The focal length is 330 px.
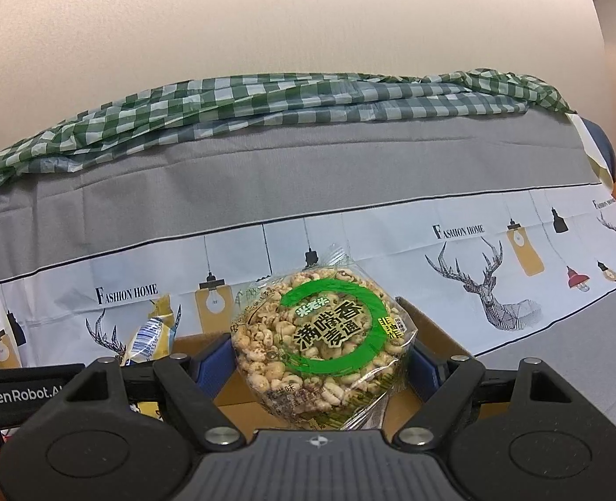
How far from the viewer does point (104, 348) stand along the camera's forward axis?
0.464 metres

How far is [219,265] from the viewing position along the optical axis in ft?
1.698

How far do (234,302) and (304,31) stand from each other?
64.6 centimetres

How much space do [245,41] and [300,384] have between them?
780mm

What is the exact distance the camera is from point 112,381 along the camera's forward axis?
72mm

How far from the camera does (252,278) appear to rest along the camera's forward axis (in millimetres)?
525

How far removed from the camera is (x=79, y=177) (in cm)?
47.3

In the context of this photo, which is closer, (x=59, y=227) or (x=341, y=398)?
(x=341, y=398)

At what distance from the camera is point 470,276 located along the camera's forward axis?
1.821 ft

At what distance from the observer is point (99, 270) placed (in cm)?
48.2

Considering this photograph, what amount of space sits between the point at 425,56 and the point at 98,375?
37.70 inches

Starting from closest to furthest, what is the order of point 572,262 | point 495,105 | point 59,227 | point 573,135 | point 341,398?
point 341,398 → point 59,227 → point 572,262 → point 495,105 → point 573,135

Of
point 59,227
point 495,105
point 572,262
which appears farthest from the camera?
point 495,105

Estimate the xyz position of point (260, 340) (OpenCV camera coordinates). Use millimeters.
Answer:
(-19, 35, 126)

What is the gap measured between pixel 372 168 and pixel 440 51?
0.512 m

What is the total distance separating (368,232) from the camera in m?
0.566

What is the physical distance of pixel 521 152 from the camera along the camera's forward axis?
68.1 cm

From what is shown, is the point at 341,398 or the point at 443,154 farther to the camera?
the point at 443,154

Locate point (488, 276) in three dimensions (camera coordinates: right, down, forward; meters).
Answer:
(0.342, 0.046, 0.557)

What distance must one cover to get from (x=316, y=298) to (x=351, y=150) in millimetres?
496

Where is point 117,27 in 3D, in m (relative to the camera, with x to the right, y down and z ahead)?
(-0.466, -0.545, 0.560)

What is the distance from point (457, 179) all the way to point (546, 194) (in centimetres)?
29.3

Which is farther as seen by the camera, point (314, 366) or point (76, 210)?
point (76, 210)
